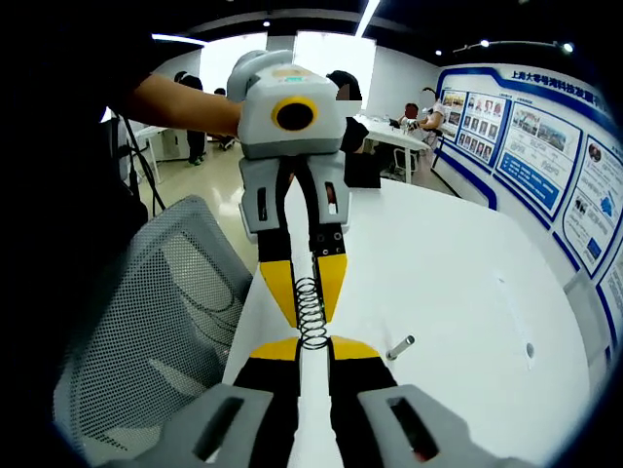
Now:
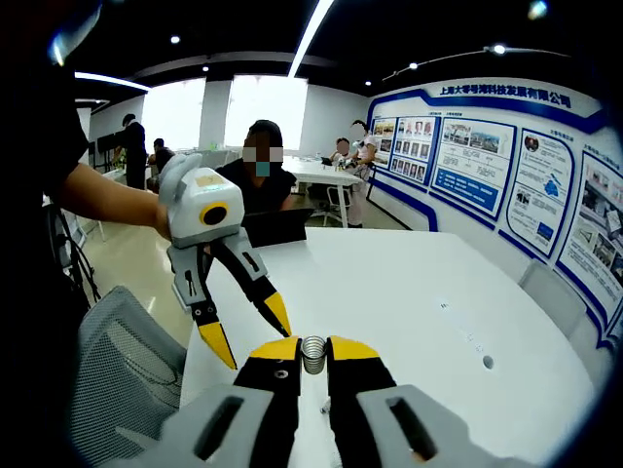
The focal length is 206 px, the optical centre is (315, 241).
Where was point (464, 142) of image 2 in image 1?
[532, 132]
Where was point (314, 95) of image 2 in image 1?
[383, 57]
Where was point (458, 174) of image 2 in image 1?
[524, 162]
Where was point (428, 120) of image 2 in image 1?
[499, 101]
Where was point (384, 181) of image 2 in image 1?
[449, 154]
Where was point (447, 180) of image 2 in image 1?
[512, 167]
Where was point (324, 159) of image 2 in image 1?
[392, 121]
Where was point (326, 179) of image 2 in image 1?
[394, 140]
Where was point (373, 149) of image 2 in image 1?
[441, 118]
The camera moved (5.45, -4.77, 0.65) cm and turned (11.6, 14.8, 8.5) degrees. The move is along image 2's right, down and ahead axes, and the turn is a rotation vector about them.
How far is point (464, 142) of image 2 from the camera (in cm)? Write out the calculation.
In image 1: (532, 132)
Lens distortion: too large to triangulate
Estimated depth ≈ 180.3 cm
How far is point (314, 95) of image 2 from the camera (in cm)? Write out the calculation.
In image 1: (383, 57)
Lens distortion: too large to triangulate
Estimated depth ≈ 379.7 cm
